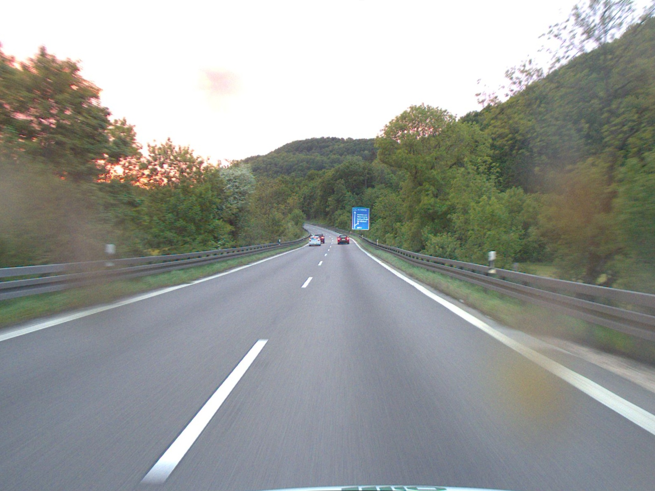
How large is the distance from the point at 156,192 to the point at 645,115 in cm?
3801

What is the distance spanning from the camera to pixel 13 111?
30643mm

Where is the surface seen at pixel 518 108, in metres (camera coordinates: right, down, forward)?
(12.49, -8.59, 42.75)

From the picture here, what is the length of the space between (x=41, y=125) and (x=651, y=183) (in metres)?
26.9

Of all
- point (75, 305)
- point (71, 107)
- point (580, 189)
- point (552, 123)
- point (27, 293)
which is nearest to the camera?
point (27, 293)

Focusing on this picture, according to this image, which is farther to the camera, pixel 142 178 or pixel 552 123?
pixel 142 178

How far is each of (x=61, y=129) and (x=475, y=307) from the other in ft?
72.8

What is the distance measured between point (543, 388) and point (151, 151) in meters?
52.2

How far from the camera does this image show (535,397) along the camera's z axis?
21.9 feet

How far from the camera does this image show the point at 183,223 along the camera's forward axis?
2000 inches

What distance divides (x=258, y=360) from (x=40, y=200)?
45.2 ft

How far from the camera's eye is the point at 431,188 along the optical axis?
7445 centimetres

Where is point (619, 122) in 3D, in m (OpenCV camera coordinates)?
(15.46, -6.22, 34.29)

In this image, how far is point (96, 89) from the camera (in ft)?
94.0

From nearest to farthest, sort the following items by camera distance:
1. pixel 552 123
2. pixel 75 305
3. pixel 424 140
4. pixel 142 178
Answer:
1. pixel 75 305
2. pixel 552 123
3. pixel 142 178
4. pixel 424 140

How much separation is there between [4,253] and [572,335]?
47.9 feet

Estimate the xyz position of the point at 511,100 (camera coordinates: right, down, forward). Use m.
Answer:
(10.85, -8.19, 38.55)

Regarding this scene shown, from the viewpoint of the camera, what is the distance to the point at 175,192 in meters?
54.2

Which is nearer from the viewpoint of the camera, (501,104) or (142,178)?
(501,104)

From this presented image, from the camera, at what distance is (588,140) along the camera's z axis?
121 ft

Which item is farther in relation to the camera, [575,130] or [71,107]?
[575,130]

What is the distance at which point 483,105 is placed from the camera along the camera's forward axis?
40.4 m

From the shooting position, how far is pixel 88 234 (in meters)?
28.4
